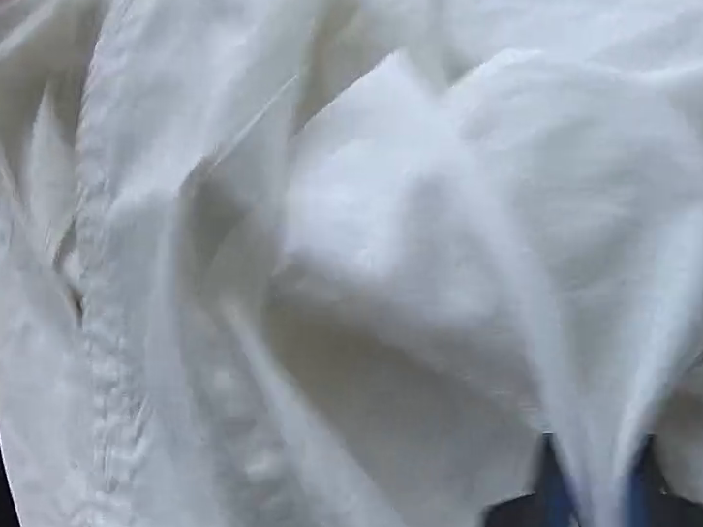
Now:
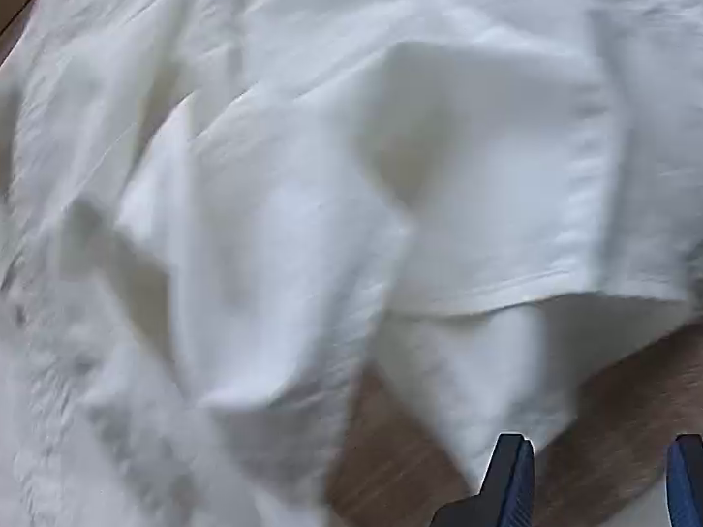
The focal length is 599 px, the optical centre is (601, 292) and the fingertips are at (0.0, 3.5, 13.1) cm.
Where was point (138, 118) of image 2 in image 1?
[305, 63]
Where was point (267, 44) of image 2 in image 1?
out of view
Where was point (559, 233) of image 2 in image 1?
out of view
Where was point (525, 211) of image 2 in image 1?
out of view
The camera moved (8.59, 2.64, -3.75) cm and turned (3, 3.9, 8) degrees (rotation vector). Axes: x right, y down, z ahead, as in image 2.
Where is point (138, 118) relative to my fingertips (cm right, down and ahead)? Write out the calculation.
Same point in image 1: (305, 63)
Lens distortion: too large to triangulate
Depth by eye ≈ 19.8 cm
Right of the camera ≈ -20.5 cm
Down from the camera ≈ -7.7 cm
Offset = (right, down, depth) - fingertips = (-20.5, -7.7, 19.8) - (0.0, 3.5, 13.1) = (-20.5, -11.2, 6.7) cm
If I closed now, would that point be between the fingertips? no
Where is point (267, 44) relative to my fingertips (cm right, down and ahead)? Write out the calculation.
Same point in image 1: out of view, so can't triangulate
Depth by eye ≈ 22.9 cm
Right of the camera ≈ -15.5 cm
Down from the camera ≈ -11.5 cm
Offset = (right, down, depth) - fingertips = (-15.5, -11.5, 22.9) - (0.0, 3.5, 13.1) = (-15.5, -15.0, 9.8) cm
If I closed now, would that point be between the fingertips? no
